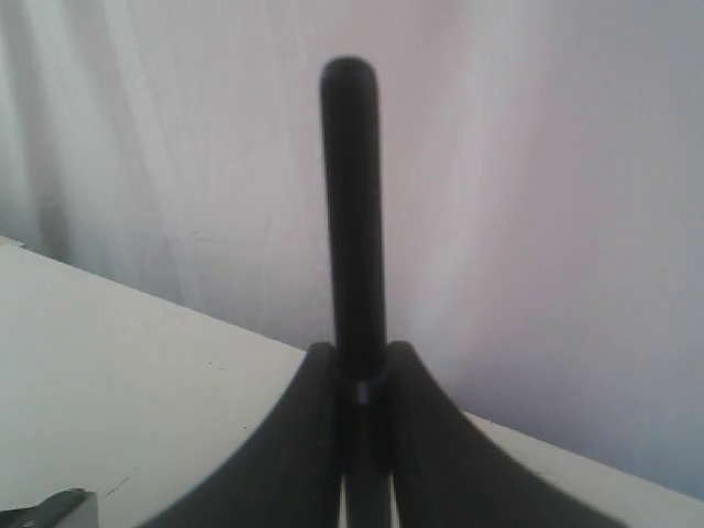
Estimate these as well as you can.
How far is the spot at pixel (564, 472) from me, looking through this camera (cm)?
50.6
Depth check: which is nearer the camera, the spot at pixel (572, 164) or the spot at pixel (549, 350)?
spot at pixel (572, 164)
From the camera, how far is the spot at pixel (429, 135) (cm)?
58.7
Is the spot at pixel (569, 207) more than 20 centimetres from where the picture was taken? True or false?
True
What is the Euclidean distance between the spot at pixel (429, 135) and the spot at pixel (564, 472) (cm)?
35.6
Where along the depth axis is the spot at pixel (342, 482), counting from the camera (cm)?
11.0
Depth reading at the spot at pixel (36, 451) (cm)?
58.2
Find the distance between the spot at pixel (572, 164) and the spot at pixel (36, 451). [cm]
62.0
